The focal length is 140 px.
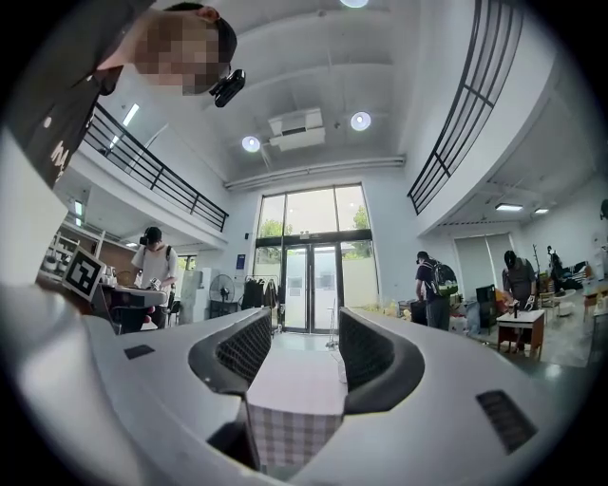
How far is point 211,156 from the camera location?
3.746 meters

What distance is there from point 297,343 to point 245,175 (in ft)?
17.959

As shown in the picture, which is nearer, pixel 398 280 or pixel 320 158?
pixel 398 280

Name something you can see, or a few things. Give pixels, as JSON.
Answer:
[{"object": "table", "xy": [295, 381]}]

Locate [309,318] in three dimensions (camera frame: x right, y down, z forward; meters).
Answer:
(0.146, 2.005, 3.320)

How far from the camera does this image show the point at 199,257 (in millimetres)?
4321

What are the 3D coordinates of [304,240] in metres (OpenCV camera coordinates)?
(0.029, 0.045, 4.001)

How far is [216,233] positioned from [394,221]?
4.947 m

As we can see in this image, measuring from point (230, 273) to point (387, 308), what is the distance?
4.157 meters

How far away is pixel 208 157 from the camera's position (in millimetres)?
3654

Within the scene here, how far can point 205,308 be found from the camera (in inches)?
125.77

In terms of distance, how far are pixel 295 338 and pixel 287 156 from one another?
5.437m

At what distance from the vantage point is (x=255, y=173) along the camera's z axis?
15.542 feet

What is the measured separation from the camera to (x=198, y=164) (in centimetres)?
342.1

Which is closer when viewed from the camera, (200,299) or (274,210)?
(200,299)

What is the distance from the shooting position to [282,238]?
416.2 centimetres

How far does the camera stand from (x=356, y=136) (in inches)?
147.53
